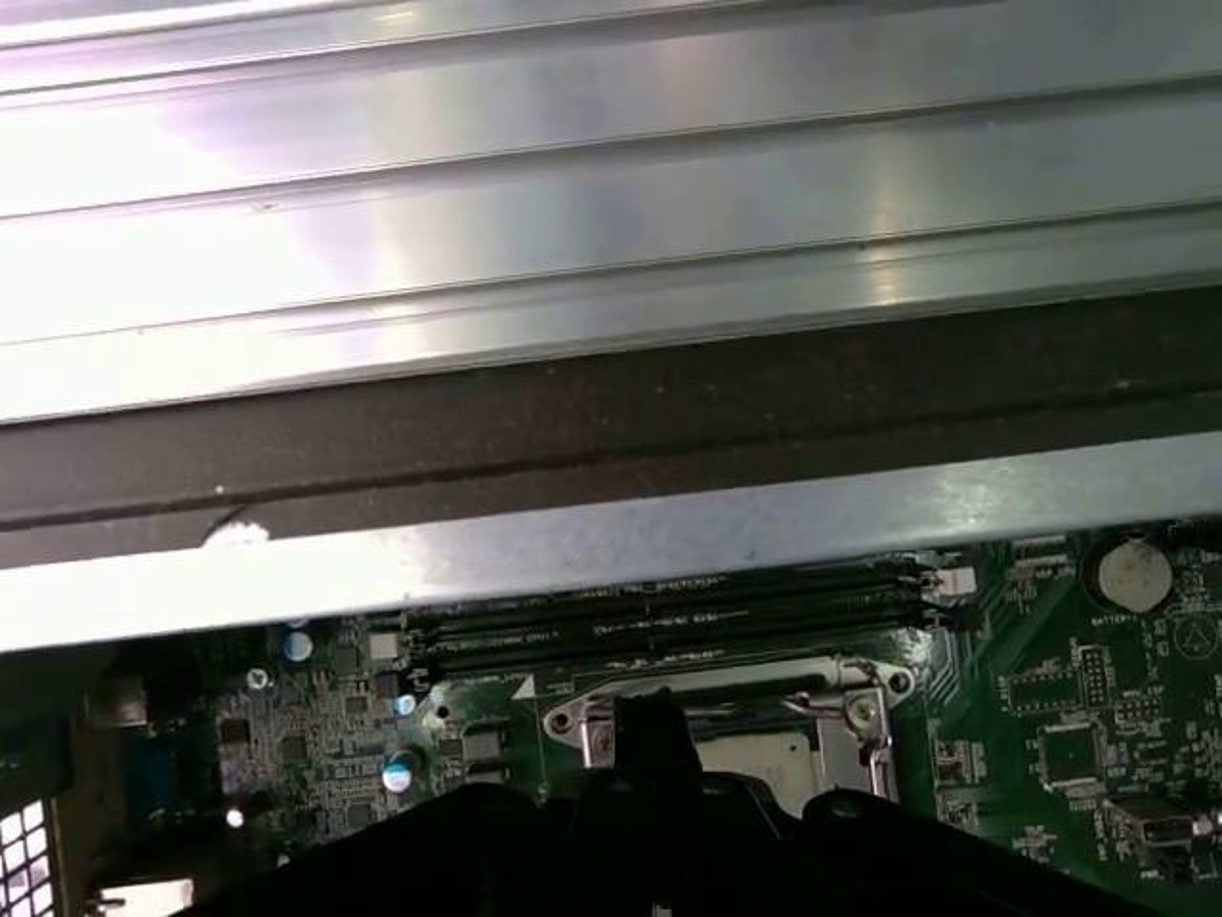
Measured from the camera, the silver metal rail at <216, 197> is 9.3 in away.
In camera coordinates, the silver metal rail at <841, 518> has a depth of 2.4 in.
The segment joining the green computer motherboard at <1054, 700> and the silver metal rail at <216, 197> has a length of 11.4 in.
